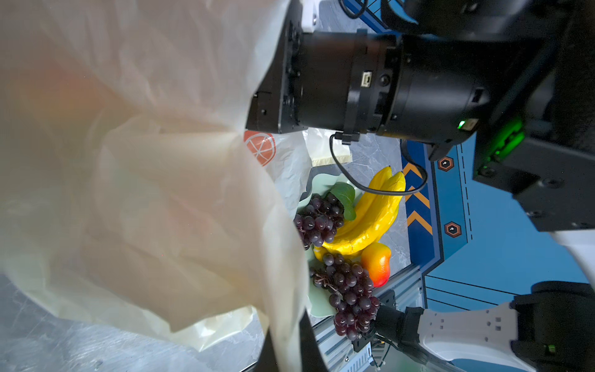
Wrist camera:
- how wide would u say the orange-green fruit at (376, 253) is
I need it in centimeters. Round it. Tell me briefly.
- Side to side, the width of the orange-green fruit at (376, 253) is about 5 centimeters.
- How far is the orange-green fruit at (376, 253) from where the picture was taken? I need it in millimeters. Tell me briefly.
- The orange-green fruit at (376, 253) sits 369 millimeters from the camera.
